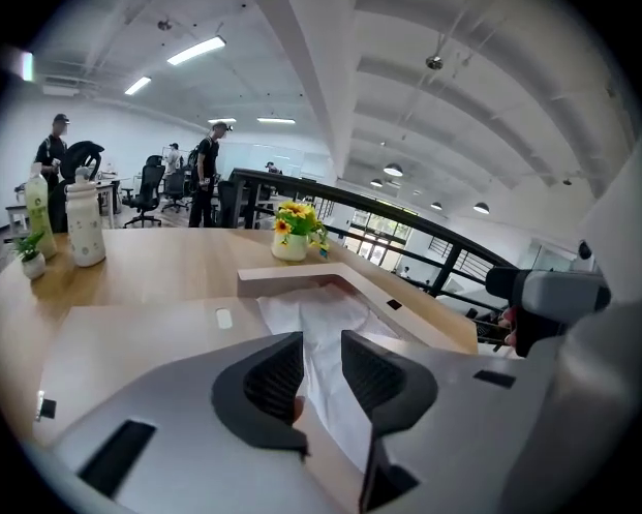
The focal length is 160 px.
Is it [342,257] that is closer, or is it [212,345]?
[212,345]

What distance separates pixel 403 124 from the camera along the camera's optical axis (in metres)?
3.00

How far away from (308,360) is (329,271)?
16.9cm

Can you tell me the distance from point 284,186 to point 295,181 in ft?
0.25

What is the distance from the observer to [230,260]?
1.137ft

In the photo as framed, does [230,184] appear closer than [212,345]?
No

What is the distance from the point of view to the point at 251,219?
102.5 centimetres

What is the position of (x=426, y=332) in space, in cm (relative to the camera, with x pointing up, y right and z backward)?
(-11.6, 16.2, -20.0)

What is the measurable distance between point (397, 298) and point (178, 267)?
1.754 ft

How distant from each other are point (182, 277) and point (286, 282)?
203 mm

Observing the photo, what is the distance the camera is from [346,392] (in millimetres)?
143

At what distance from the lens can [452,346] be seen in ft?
0.56

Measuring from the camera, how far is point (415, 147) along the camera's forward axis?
3.60 m

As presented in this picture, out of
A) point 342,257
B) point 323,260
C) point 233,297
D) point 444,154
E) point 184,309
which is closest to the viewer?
point 184,309

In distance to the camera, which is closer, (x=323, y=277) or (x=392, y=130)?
(x=323, y=277)

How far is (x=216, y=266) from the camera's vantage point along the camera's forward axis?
30.7 cm

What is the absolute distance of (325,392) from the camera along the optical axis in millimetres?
138

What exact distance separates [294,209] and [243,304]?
27.1 cm

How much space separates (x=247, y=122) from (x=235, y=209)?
4939 mm

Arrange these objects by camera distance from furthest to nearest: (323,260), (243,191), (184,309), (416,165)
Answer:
(416,165) > (243,191) > (323,260) > (184,309)

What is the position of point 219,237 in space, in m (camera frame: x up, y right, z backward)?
(0.063, -0.324, -0.450)

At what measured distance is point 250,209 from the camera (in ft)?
3.25

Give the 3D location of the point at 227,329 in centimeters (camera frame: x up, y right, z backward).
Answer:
(-9.7, -12.6, -18.2)
